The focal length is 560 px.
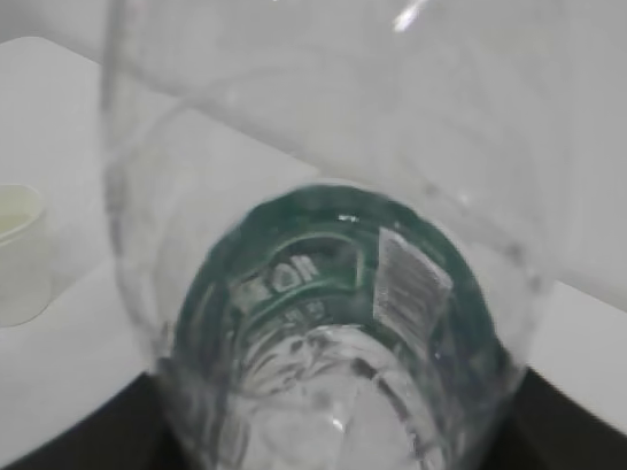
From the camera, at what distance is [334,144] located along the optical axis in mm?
493

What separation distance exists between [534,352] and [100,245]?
0.380 metres

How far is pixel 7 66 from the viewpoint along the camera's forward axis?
760 millimetres

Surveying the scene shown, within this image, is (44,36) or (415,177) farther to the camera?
(44,36)

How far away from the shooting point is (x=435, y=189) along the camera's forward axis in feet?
1.530

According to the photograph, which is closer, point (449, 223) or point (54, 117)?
point (449, 223)

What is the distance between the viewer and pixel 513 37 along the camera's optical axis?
1.361ft

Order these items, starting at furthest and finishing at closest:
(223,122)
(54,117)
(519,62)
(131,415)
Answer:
(54,117)
(223,122)
(519,62)
(131,415)

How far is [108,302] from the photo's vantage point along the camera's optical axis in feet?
1.521

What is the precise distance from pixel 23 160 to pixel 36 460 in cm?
60.7

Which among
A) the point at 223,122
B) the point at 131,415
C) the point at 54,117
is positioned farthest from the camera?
the point at 54,117

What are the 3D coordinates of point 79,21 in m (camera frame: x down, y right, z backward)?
(-0.281, -0.306, -0.746)

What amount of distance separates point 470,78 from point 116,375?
13.65 inches

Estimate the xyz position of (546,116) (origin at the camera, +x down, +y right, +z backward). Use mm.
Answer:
(-93, 183, -436)

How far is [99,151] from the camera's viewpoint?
62.3 cm

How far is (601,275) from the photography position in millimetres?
498

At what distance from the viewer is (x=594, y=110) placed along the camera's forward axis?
16.38 inches

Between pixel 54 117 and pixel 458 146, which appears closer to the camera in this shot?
pixel 458 146

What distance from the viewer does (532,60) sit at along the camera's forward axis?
1.370 feet

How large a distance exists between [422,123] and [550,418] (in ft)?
1.321

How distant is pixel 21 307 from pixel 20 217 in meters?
0.069

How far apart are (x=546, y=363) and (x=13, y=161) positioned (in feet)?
1.798

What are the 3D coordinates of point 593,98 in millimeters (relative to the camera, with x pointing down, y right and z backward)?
(-102, 208, -411)
